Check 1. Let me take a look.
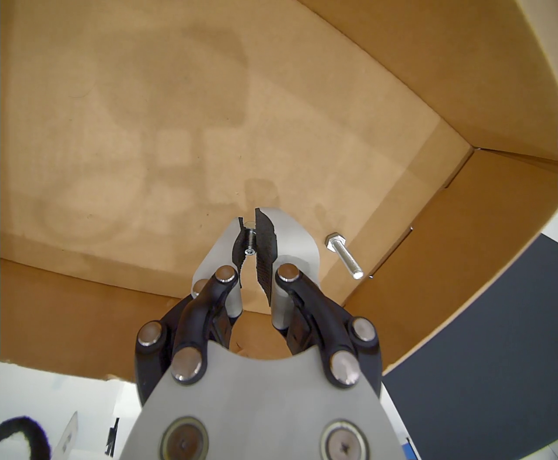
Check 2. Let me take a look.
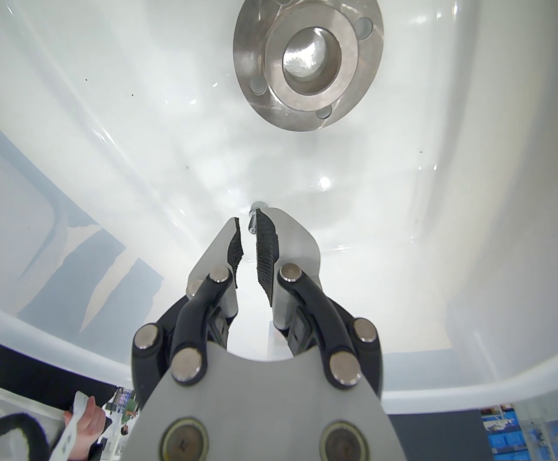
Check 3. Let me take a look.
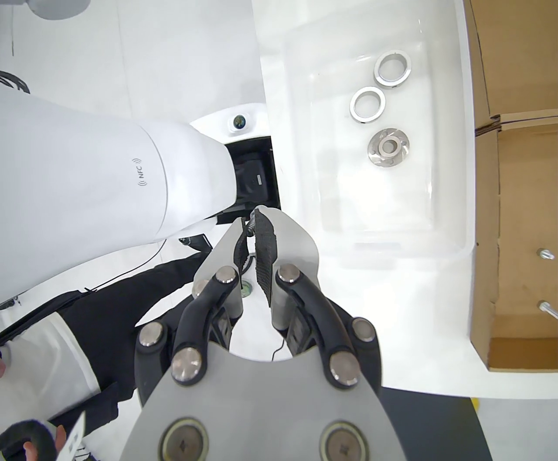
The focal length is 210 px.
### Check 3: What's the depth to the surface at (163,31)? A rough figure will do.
roughly 46 inches

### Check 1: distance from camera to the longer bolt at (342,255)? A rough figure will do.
roughly 6 inches

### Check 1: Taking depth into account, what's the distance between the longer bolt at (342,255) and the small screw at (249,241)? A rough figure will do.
roughly 3 inches

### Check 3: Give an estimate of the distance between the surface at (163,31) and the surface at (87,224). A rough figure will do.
roughly 60 inches

